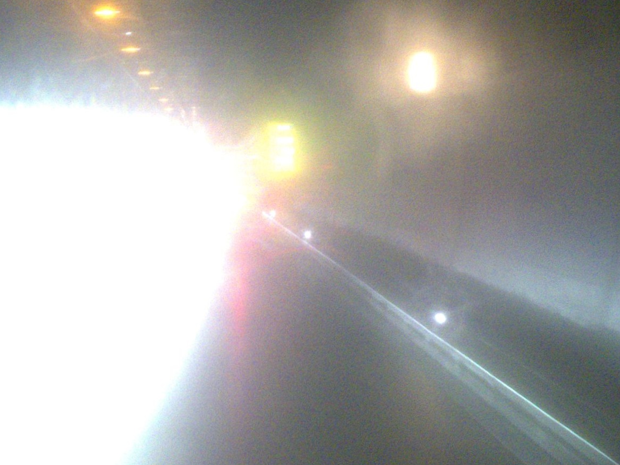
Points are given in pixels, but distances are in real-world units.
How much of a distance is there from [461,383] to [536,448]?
3488mm

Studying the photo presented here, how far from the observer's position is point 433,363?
49.9 ft

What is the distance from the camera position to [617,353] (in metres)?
14.7

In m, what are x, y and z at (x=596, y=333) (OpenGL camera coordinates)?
(2.39, -0.84, -15.54)

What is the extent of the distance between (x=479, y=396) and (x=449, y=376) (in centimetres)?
104

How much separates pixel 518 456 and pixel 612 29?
689 centimetres

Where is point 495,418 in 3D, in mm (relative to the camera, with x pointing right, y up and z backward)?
(1158, -1162, -11671)

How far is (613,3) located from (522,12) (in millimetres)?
4889

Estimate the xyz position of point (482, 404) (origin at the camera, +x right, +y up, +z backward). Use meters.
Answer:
(1.17, -1.16, -12.63)

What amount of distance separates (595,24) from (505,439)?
23.5 ft

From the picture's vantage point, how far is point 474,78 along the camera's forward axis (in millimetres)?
26118

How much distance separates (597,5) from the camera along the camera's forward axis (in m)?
16.9

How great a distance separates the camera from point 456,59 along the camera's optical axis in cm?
2617

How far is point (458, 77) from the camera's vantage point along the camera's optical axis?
85.9 ft

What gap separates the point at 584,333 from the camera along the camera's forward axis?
16531mm

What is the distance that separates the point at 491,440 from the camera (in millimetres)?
10783

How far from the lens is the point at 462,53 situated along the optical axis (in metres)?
26.2
